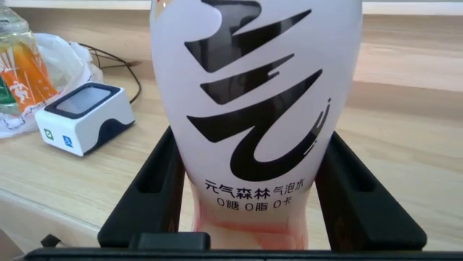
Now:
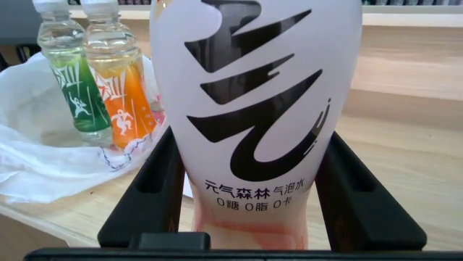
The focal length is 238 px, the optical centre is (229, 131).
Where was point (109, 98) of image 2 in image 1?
[4, 71]
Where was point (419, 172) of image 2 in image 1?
hidden
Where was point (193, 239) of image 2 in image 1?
on the gripper
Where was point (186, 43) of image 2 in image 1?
on the gripper
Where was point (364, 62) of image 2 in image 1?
hidden
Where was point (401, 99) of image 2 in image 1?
hidden
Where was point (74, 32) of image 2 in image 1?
out of view
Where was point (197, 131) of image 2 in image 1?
on the gripper
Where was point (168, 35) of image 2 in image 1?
on the gripper
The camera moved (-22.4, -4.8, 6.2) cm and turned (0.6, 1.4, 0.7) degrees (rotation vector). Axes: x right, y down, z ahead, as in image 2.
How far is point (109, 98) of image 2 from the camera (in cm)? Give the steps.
Match in image 1: (4, 71)
Lens distortion: small
With the camera's turn undone = (4, 71) rotated by (-0.6, -1.4, -0.7) degrees = (-7, 75)
Disparity in x = -7 - 109 = -116 px
Pixels from centre = -7 - 229 = -236 px
Depth = (focal length * move right - pixels from centre * move ahead) / disparity = (238 * (-22.4) - (-236) * 6.2) / (-116) = (-5331.2 - (-1463.2)) / (-116) = -3868 / (-116) = 33.3 cm
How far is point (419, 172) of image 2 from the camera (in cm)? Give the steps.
Match in image 1: hidden, so can't triangulate
Depth by eye ≈ 34.0 cm
